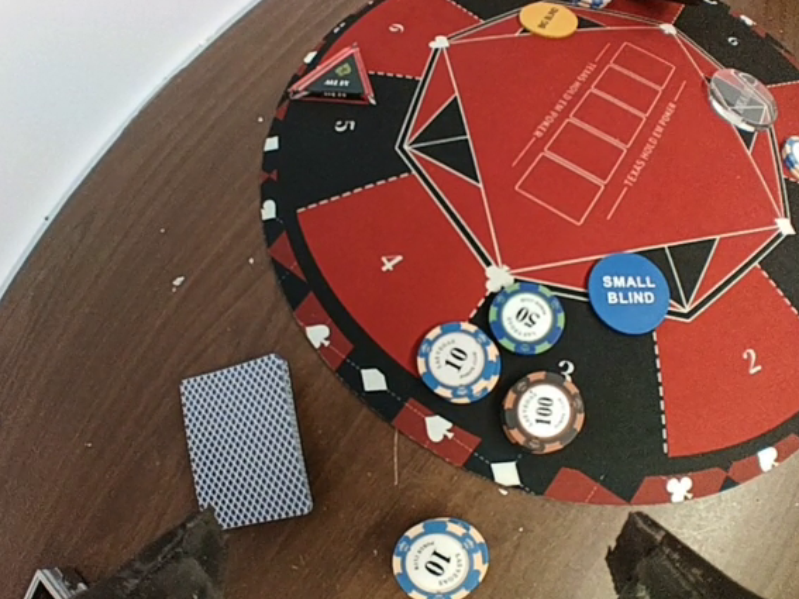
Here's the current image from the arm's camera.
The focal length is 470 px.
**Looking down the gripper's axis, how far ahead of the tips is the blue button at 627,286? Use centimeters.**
16.5

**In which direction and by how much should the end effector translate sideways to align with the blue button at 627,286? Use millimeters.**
right 116

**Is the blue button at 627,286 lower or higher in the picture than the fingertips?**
higher

